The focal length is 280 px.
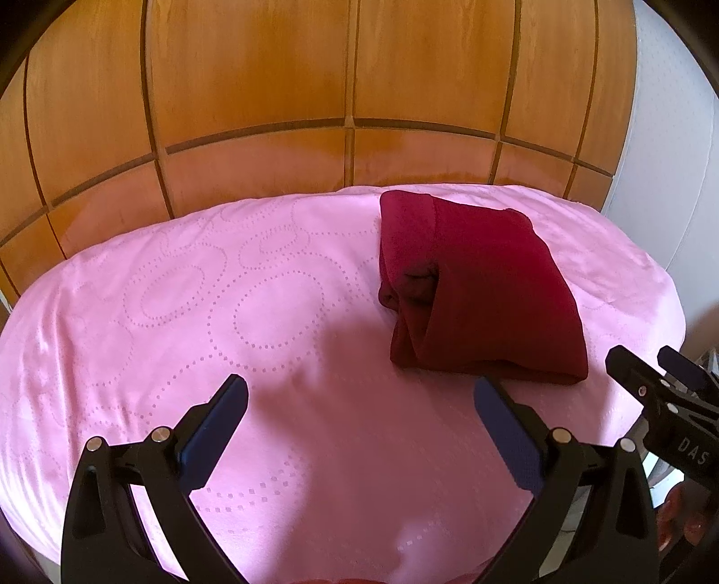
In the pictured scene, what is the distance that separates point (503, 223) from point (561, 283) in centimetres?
12.2

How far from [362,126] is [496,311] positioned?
1.482ft

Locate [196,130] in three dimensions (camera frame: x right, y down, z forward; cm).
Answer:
(-30.5, -31.6, 37.5)

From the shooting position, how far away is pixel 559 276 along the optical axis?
263 mm

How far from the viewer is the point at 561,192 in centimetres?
70.6

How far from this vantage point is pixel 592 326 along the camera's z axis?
27.5cm

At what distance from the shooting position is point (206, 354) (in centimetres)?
23.6

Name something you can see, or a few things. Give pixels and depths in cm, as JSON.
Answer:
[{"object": "dark red garment", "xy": [480, 292], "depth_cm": 21.4}, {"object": "pink cloth-covered table", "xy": [201, 315], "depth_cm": 27.2}, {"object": "wooden panelled wall", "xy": [313, 89], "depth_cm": 39.1}]

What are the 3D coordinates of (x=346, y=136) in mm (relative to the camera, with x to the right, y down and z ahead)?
(-27, -322, 476)

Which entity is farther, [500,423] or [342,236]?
[342,236]

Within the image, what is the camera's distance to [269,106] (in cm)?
39.3

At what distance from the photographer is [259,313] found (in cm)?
27.6

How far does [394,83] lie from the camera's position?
412mm

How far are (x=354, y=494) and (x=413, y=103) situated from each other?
62.2 centimetres

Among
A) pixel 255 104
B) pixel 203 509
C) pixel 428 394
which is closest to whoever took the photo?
pixel 203 509

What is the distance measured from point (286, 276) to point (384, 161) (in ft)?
1.222

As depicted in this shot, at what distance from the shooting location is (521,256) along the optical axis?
26.6cm

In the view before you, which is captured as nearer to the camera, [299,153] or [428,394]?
[428,394]
